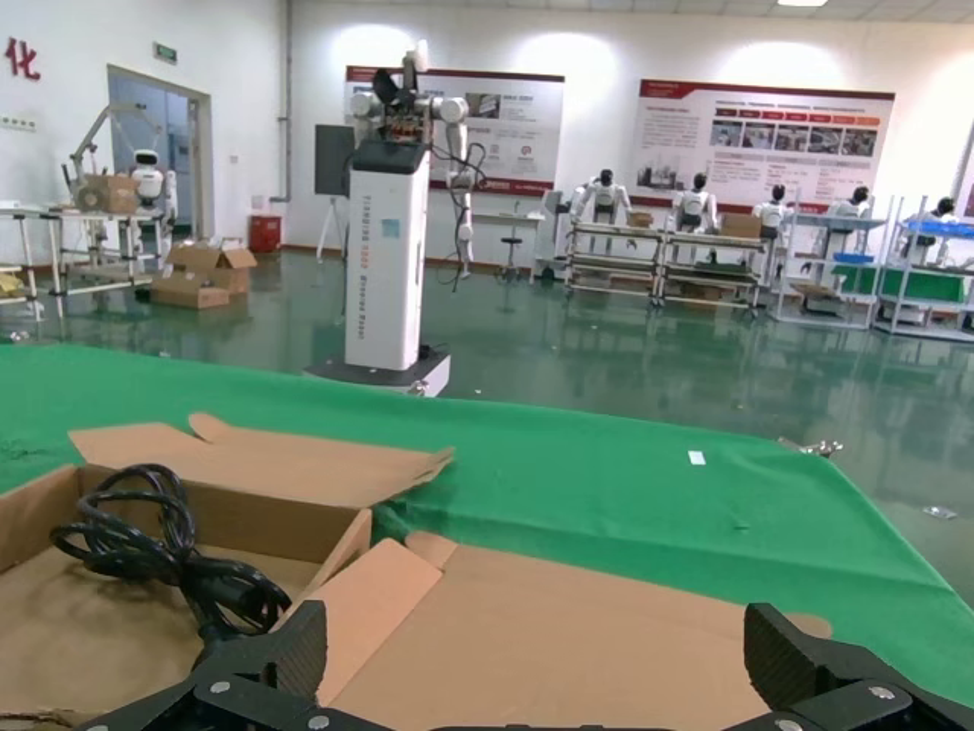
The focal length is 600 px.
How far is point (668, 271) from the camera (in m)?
6.075
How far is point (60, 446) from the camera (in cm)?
60.1
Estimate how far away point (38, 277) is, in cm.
430.2
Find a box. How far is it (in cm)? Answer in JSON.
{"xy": [102, 194], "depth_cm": 422.4}
